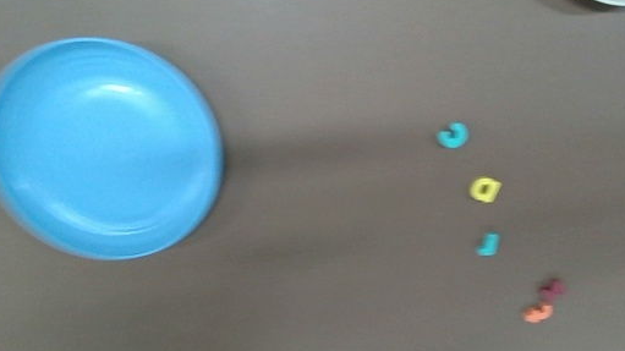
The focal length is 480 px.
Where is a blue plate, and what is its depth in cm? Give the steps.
Position in the image: (102, 146)
Edge pixels: (100, 38), (100, 258)
Span in the image = 258 - 38 = 220 px
True span: about 19.7 cm
Depth = focal length * true span / span in the image = 480 * 19.7 / 220 = 43.0 cm
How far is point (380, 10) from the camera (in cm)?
42.9
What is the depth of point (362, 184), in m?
0.482
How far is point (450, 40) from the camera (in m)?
0.447
